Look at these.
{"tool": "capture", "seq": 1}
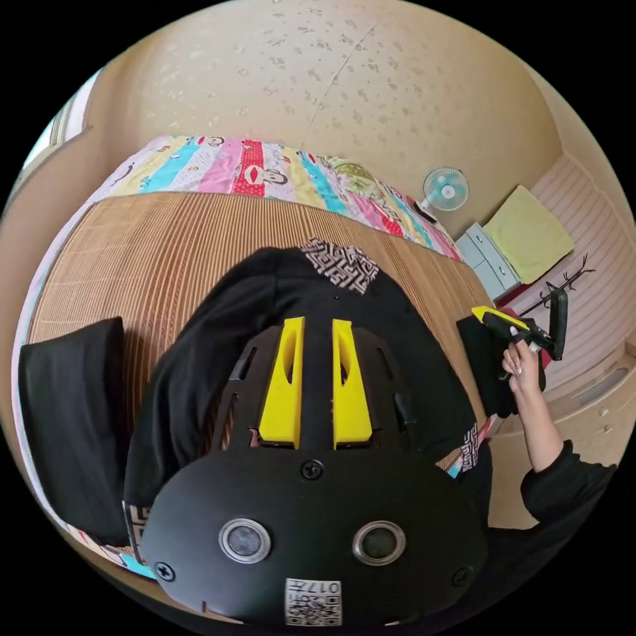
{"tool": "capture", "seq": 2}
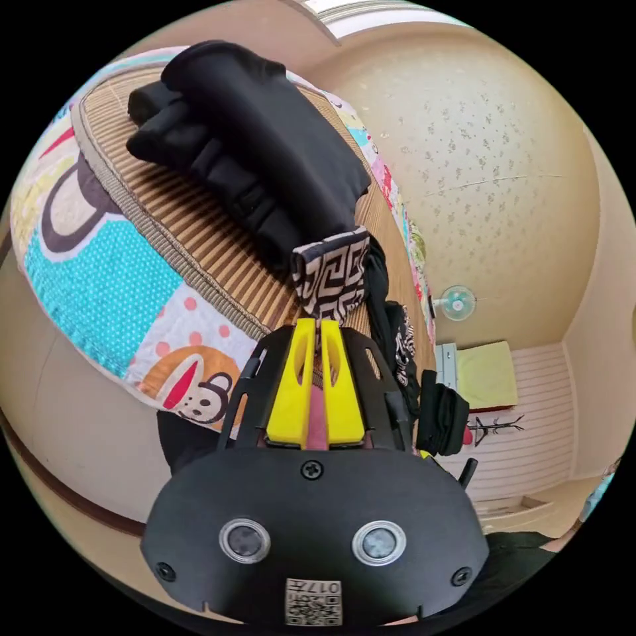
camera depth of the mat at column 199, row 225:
0.14 meters
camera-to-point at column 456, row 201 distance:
1.41 meters
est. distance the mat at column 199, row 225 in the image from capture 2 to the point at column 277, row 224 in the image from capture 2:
0.08 meters
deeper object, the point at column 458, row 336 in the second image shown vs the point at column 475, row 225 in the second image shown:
the point at column 458, row 336 in the second image shown
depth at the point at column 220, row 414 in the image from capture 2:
0.15 meters
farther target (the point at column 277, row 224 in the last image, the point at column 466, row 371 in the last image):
the point at column 466, row 371 in the last image
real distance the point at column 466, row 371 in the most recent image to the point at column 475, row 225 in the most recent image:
2.61 meters
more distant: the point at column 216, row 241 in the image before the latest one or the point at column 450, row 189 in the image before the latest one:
the point at column 450, row 189 in the image before the latest one
